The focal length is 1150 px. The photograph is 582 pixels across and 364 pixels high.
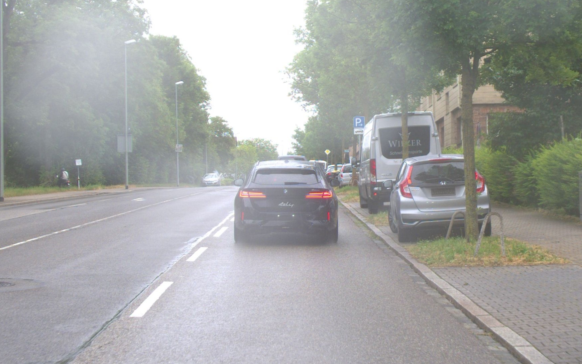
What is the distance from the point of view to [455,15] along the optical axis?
55.3 ft

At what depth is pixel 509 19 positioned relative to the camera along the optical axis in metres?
16.9

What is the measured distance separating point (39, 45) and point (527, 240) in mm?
49389

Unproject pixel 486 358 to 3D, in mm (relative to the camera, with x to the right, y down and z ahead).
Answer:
(1531, 1366, 8960)

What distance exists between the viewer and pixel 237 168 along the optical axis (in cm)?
1965

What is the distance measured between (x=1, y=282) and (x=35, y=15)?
5495 centimetres

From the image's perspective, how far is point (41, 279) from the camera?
14178mm

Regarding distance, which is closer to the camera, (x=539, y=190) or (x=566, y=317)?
(x=566, y=317)

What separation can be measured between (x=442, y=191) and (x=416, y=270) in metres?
4.17

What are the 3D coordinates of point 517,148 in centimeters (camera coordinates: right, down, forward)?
(614, -89, 3091)

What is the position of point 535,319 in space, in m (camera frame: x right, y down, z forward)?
(2.27, 1.26, 10.64)

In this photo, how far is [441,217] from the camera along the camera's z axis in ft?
65.4

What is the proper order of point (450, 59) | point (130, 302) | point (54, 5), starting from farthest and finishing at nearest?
point (54, 5)
point (450, 59)
point (130, 302)

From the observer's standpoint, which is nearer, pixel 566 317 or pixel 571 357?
pixel 571 357

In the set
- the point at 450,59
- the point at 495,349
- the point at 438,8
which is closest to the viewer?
the point at 495,349

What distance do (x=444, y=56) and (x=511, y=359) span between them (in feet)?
31.6

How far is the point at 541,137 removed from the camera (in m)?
29.7

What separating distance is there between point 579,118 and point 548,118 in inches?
30.7

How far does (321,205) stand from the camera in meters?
19.7

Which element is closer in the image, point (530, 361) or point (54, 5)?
point (530, 361)

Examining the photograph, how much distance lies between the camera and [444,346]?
30.8 ft

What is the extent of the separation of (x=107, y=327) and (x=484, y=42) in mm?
8658

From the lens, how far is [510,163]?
30973 mm
